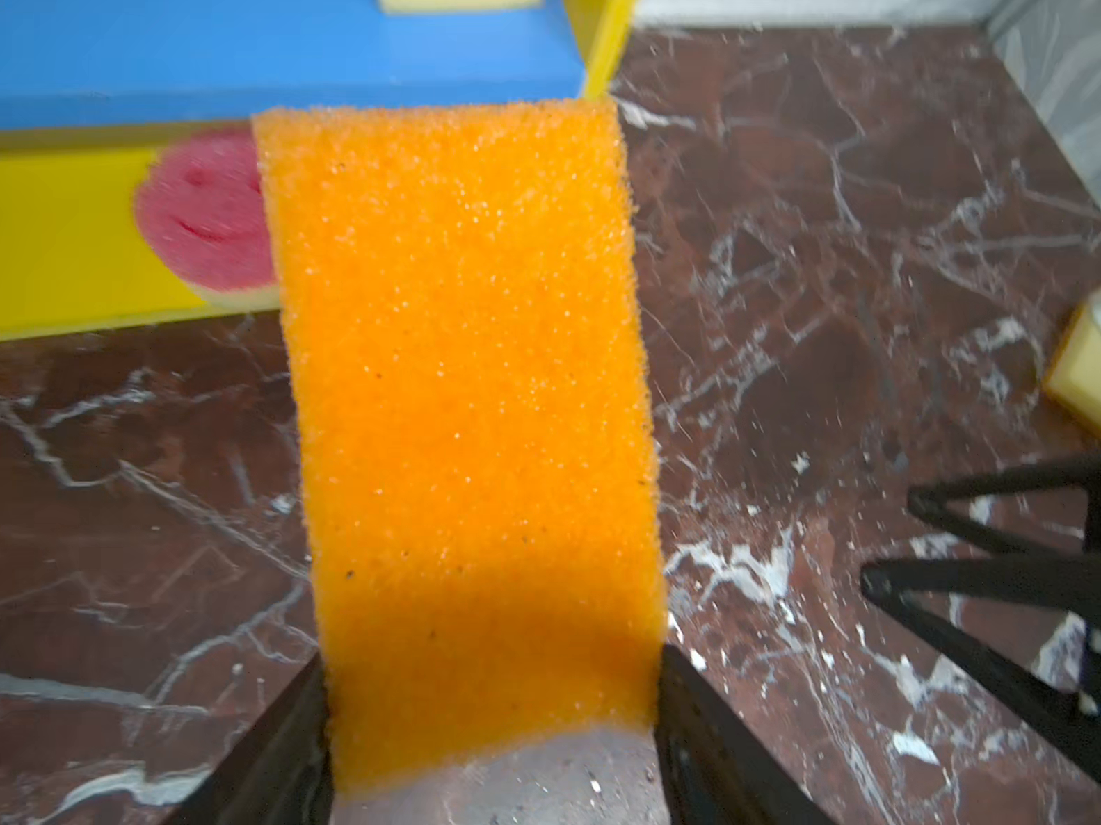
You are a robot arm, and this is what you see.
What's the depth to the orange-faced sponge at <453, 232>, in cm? Roughly 8.6 cm
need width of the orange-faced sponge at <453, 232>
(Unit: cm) Roughly 6.4 cm
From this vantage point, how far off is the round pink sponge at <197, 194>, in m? Roughly 0.264 m
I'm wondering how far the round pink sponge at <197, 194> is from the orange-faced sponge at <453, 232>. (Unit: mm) Roughly 255 mm
